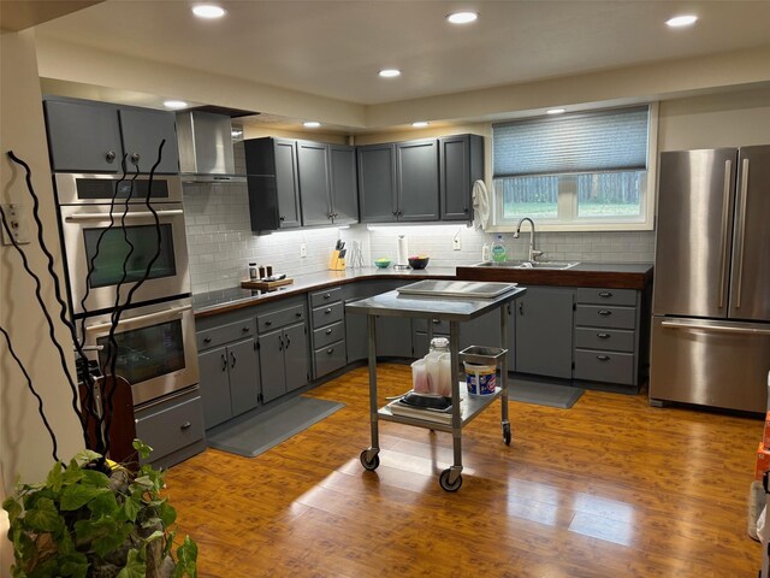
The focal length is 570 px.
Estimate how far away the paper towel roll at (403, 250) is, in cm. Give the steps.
Edge pixels: (402, 234), (403, 266)
True size ≈ 32.6 cm
Size in pixels = √((403 − 402)² + (266 − 234)²) = 32 px
Depth = focal length × true size ÷ size in pixels = 570 × 32.6 ÷ 32 = 580.7 cm
